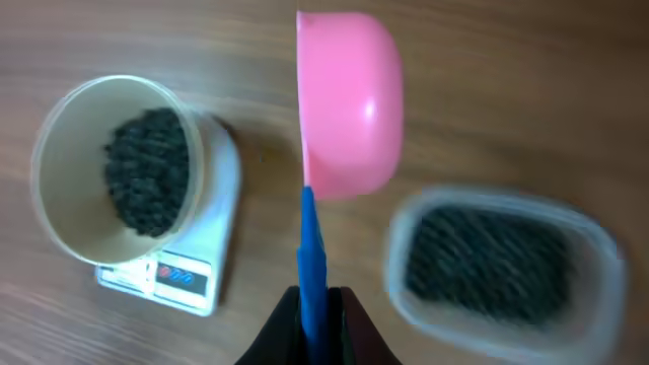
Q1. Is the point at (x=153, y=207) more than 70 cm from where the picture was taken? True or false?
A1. False

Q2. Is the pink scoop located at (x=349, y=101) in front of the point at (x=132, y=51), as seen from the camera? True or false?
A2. True

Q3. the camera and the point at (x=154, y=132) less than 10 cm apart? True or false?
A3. False

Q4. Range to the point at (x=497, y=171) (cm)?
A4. 31.9 cm

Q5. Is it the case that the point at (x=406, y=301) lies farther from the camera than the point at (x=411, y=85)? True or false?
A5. False

